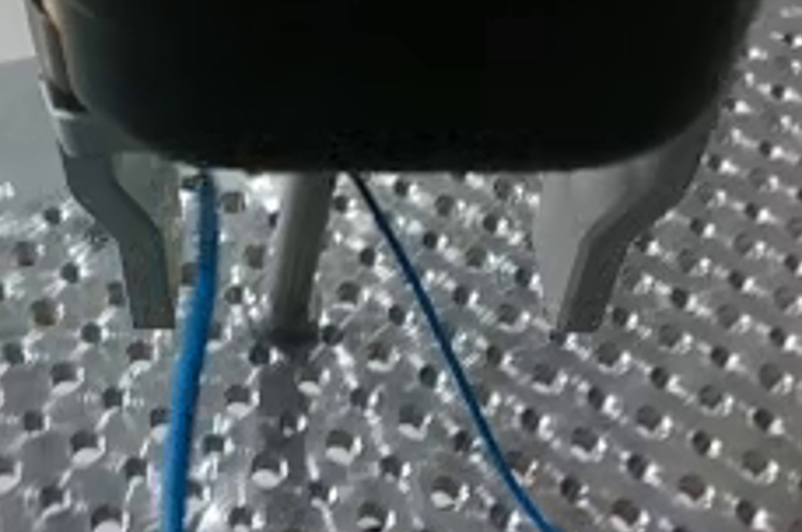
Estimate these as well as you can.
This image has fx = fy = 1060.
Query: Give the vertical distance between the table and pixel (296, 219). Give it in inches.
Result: Approximately 1.8 in.
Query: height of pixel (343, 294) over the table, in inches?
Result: Approximately 0.0 in.
